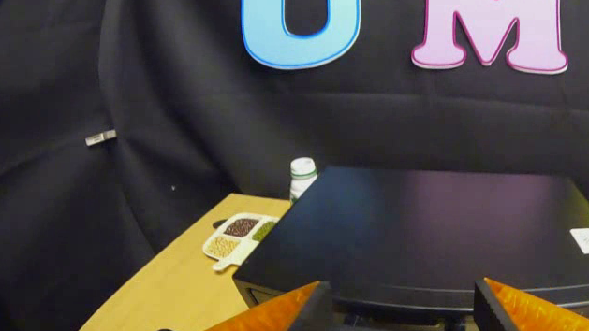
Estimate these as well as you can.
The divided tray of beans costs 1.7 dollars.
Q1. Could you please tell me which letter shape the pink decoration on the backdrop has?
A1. The pink decoration is shaped like the letter M.

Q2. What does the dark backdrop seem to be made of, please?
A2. Fabric, it seems.

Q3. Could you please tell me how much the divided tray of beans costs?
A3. The divided tray of beans costs 1.7 dollars.

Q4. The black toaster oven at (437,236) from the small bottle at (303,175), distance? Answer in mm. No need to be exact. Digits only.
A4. 264

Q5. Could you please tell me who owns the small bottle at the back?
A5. Can't tell from the photo.

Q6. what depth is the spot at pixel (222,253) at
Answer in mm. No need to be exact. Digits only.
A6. 543

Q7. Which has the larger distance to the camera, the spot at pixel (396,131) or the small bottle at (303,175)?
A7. spot at pixel (396,131)

